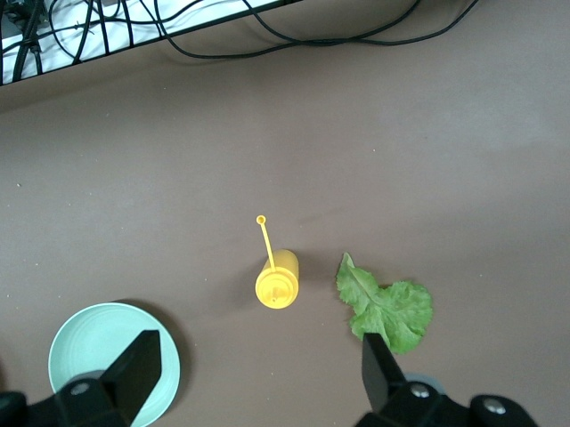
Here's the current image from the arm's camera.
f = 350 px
Query: Should I tell a person facing the camera to turn to their right from the yellow squeeze bottle at (278, 283) to find the ruffled lettuce leaf at (386, 310)?
Result: No.
Query: If a divider were set up midway between the ruffled lettuce leaf at (386, 310) and the yellow squeeze bottle at (278, 283), which compartment would the ruffled lettuce leaf at (386, 310) end up in, from the camera's view: left or right?
Result: Right.
